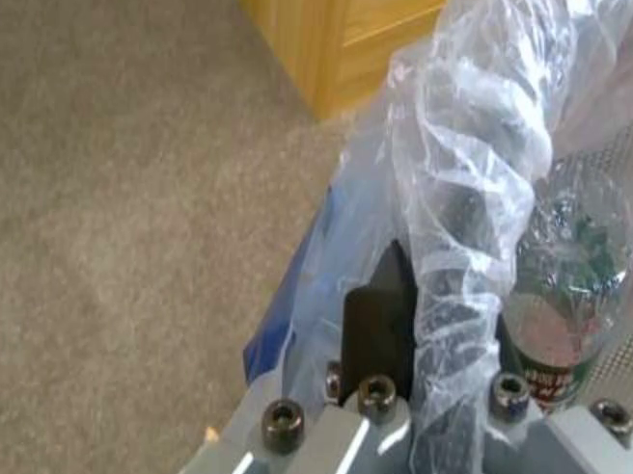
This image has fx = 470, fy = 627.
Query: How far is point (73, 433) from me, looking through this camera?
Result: 0.43 m
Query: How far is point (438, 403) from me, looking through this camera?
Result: 0.10 m
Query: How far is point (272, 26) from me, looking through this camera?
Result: 0.68 m
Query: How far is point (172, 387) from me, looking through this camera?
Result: 0.46 m
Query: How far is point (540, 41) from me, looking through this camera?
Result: 0.12 m
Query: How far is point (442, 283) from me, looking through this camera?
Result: 0.11 m
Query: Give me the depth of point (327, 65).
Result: 0.59 m
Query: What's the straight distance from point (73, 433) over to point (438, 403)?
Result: 0.42 m
